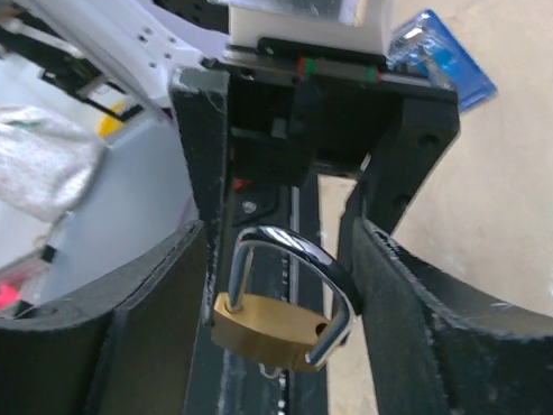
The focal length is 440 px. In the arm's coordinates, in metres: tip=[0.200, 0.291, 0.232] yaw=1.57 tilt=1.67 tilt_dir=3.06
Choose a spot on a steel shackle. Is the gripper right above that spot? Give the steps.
Steel shackle: at (245, 252)
Going straight down, the gripper lands at: (481, 412)
Offset right in the picture ≈ -0.016 m
Offset up in the picture ≈ -0.003 m
Picture right, in the arm's axes = (cos(yaw), sin(yaw)) = (cos(1.57), sin(1.57)) = (0.001, 1.000)
Picture up, in the arm's axes = (-sin(yaw), cos(yaw)) = (-1.000, 0.001)
Move = offset right * picture right + offset up * picture up = -0.016 * (0.001, 1.000) + (-0.003) * (-1.000, 0.001) = (0.003, -0.016) m
Goal = tip + move = (0.200, 0.291) + (0.003, -0.016) = (0.203, 0.275) m
Length of the move = sqrt(0.003^2 + (-0.016)^2) = 0.016 m
Lined up (within 0.02 m)? 0.016 < 0.02, so yes
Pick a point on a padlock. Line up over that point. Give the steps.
Padlock: at (275, 333)
Going straight down, the gripper lands at: (481, 412)
Offset right in the picture ≈ -0.038 m
Offset up in the picture ≈ -0.006 m, after correcting for the viewing angle (in raw pixels, the point is above the landing spot)
Picture right, in the arm's axes = (cos(yaw), sin(yaw)) = (cos(1.57), sin(1.57)) = (0.001, 1.000)
Picture up, in the arm's axes = (-sin(yaw), cos(yaw)) = (-1.000, 0.001)
Move = offset right * picture right + offset up * picture up = -0.038 * (0.001, 1.000) + (-0.006) * (-1.000, 0.001) = (0.006, -0.038) m
Goal = tip + move = (0.200, 0.291) + (0.006, -0.038) = (0.206, 0.253) m
Length of the move = sqrt(0.006^2 + (-0.038)^2) = 0.038 m
Lined up before moving (within 0.02 m)? 0.038 >= 0.02, so no
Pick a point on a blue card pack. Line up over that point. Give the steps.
Blue card pack: at (473, 86)
Going straight down, the gripper lands at: (481, 412)
Offset right in the picture ≈ 0.089 m
Offset up in the picture ≈ 0.272 m
Picture right, in the arm's axes = (cos(yaw), sin(yaw)) = (cos(1.57), sin(1.57)) = (0.001, 1.000)
Picture up, in the arm's axes = (-sin(yaw), cos(yaw)) = (-1.000, 0.001)
Move = offset right * picture right + offset up * picture up = 0.089 * (0.001, 1.000) + 0.272 * (-1.000, 0.001) = (-0.272, 0.089) m
Goal = tip + move = (0.200, 0.291) + (-0.272, 0.089) = (-0.072, 0.380) m
Length of the move = sqrt((-0.272)^2 + 0.089^2) = 0.286 m
Lined up before moving (within 0.02 m)? 0.286 >= 0.02, so no
